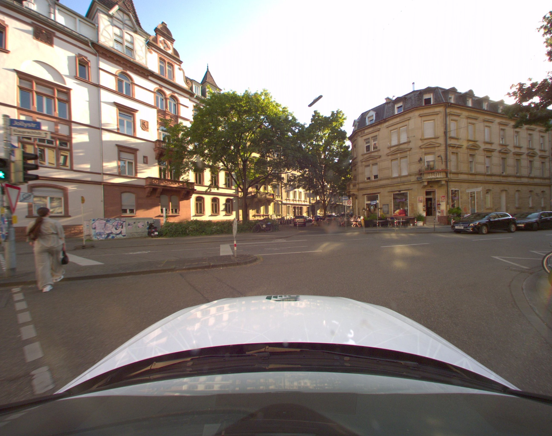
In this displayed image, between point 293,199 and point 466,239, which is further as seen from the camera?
point 293,199

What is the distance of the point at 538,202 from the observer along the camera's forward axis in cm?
2621

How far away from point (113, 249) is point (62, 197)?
10786 millimetres

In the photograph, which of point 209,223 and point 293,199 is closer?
point 209,223

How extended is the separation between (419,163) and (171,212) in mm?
27876

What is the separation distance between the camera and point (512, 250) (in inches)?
317

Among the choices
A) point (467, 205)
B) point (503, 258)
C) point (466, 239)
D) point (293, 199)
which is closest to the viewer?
point (503, 258)

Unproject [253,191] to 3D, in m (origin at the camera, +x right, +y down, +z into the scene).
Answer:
(-3.83, -4.46, 34.89)

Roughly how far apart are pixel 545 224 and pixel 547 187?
2061 centimetres

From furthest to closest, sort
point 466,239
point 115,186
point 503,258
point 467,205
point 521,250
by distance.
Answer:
point 467,205, point 115,186, point 466,239, point 521,250, point 503,258

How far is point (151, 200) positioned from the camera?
2233 cm

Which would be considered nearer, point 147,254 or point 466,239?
point 147,254

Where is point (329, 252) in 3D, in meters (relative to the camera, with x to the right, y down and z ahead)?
(2.13, 1.37, 8.24)

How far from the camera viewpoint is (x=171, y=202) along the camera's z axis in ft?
79.4

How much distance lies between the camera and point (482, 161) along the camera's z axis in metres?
22.8

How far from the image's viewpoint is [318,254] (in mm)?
7969

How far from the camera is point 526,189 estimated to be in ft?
83.2

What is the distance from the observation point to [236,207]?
31.9 m

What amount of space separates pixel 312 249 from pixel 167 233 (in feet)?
42.7

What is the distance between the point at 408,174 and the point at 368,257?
2020 cm

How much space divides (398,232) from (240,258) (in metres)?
15.0

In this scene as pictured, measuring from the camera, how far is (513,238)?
1131cm

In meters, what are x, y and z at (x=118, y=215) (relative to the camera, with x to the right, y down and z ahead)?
(-14.95, -0.24, 19.97)
